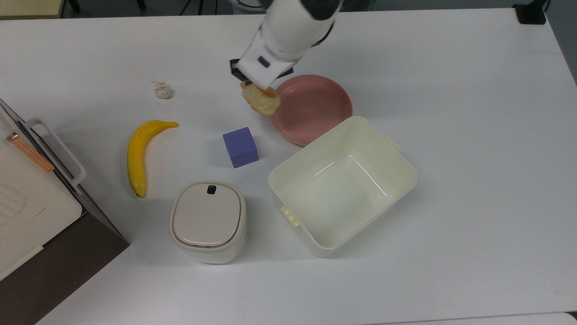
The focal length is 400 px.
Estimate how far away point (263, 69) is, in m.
0.654
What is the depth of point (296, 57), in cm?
64.7
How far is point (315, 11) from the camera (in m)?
0.537
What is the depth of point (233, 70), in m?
0.762
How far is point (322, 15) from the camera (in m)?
0.544
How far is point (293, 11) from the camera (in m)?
0.543
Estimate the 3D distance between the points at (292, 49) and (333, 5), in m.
0.098
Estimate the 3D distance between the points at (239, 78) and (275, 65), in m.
0.164
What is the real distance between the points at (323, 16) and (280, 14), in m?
0.065
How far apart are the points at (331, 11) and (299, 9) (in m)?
0.046
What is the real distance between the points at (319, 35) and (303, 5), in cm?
5.6
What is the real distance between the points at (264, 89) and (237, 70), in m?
0.132
